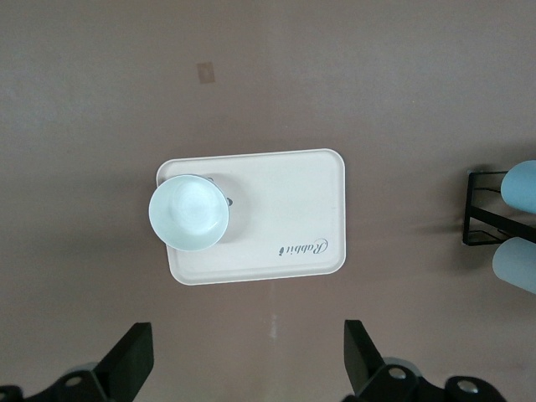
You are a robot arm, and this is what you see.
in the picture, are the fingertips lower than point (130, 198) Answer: Yes.
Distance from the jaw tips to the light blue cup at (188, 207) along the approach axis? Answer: The light blue cup at (188, 207): 36.3 cm.
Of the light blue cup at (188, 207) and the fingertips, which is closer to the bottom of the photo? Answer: The fingertips are nearer the bottom of the photo than the light blue cup at (188, 207).
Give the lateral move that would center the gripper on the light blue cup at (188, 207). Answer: I'd say 12.2 cm to the left.
